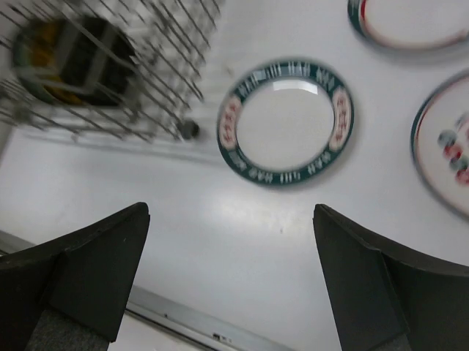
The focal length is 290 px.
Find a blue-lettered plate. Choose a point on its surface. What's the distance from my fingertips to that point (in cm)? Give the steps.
Where the fingertips would meet: pixel (229, 210), depth ≈ 14.9 cm
Blue-lettered plate: pixel (286, 122), depth ≈ 42.4 cm
Forward = object depth − fingertip depth = 42.4 − 14.9 = 27.5 cm
Right of the fingertips ≈ 7.2 cm
Down from the fingertips ≈ -9.4 cm
Total distance = √(forward² + right² + down²) = √(27.5² + 7.2² + (-9.4)²) = 29.9 cm
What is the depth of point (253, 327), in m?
0.368
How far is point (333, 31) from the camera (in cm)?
44.2
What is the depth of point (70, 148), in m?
0.596
